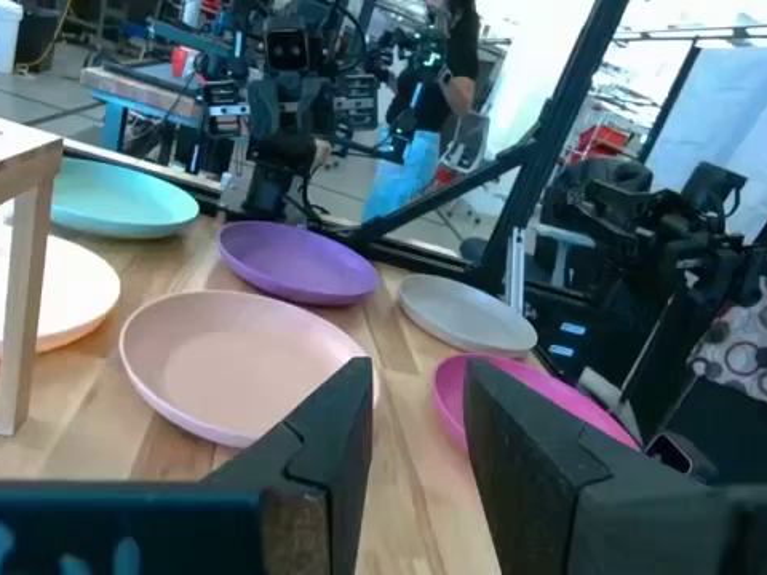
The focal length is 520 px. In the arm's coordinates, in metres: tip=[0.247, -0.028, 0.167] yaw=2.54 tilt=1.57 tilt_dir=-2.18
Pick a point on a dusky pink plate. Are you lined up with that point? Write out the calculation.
Dusky pink plate: at (230, 353)
Where the gripper would land if it went straight down: below the image
Gap right in the image ~ -0.084 m
Gap up in the image ~ 0.293 m
Image right, in the arm's axes = (cos(yaw), sin(yaw)) = (cos(2.54), sin(2.54)) = (-0.824, 0.566)
Image up, in the arm's axes = (-sin(yaw), cos(yaw)) = (-0.566, -0.824)
Move = gap right * image right + gap up * image up = -0.084 * (-0.824, 0.566) + 0.293 * (-0.566, -0.824) = (-0.097, -0.289) m
Goal = tip + move = (0.247, -0.028) + (-0.097, -0.289) = (0.150, -0.317) m
Distance to move = sqrt((-0.097)**2 + (-0.289)**2) = 0.305 m
Lined up (within 0.02 m)? 0.305 >= 0.02, so no
